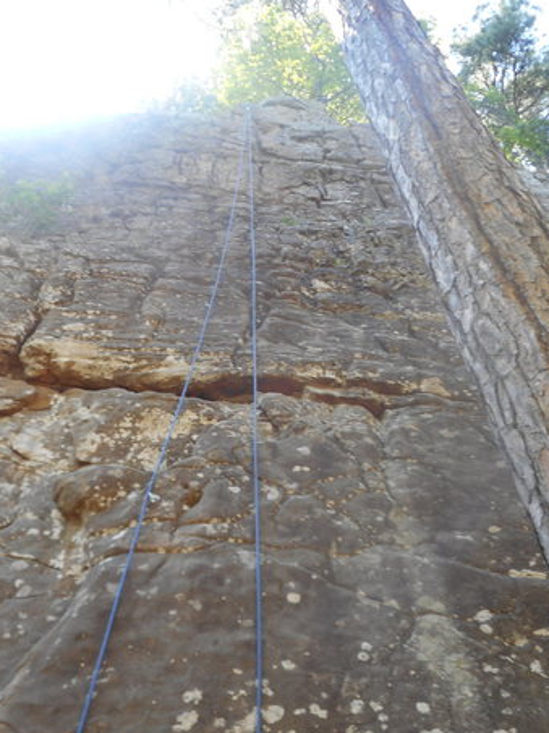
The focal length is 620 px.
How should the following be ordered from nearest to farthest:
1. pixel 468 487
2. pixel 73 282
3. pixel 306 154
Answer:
pixel 468 487 → pixel 73 282 → pixel 306 154

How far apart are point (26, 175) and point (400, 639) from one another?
524cm

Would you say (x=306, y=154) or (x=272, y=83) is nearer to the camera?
(x=306, y=154)

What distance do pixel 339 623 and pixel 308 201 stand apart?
474 cm

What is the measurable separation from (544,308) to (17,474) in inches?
98.4

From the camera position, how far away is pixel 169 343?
4.00m

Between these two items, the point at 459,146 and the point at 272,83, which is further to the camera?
the point at 272,83

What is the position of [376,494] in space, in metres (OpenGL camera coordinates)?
(0.51, -0.64, -3.10)

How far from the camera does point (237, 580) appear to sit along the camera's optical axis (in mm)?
2570

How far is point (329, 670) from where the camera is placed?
2279 millimetres

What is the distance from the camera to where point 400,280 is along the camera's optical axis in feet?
16.8

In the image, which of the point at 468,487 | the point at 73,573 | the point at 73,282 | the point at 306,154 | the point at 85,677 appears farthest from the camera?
the point at 306,154

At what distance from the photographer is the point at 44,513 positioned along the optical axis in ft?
9.49

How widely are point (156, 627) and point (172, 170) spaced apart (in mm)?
5064

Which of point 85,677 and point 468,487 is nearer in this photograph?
point 85,677

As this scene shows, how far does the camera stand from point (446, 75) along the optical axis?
286 cm

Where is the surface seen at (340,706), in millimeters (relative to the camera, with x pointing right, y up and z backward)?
(231, -1179, -2167)

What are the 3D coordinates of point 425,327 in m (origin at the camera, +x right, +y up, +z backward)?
(1.11, 0.29, -4.51)

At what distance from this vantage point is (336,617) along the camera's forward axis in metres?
2.47

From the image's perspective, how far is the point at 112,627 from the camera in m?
2.35

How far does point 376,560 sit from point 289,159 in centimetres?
546

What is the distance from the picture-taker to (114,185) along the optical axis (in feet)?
19.4

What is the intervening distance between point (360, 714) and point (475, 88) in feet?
39.4
